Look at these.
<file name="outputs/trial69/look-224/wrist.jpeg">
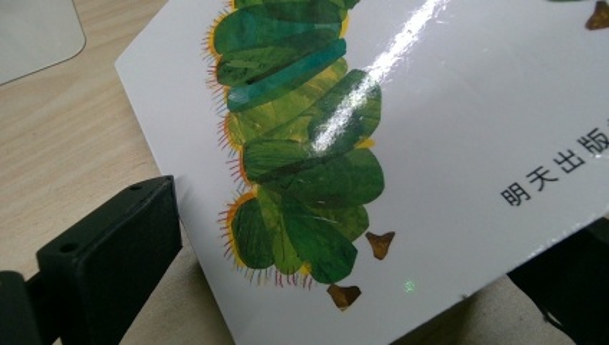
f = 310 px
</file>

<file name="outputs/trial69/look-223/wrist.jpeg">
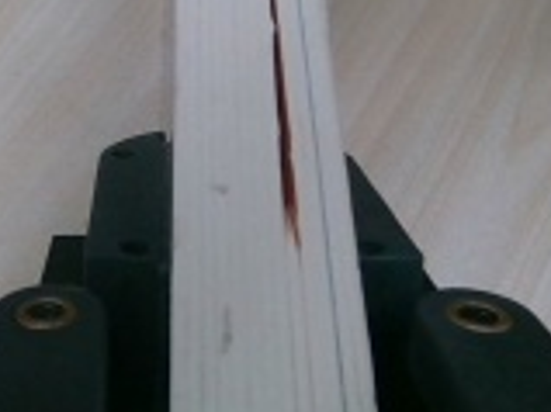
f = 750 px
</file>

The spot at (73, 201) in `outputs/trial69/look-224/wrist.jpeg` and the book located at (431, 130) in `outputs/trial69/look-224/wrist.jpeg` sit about twelve centimetres from each other.
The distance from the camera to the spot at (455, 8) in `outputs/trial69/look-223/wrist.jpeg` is twenty-five centimetres.
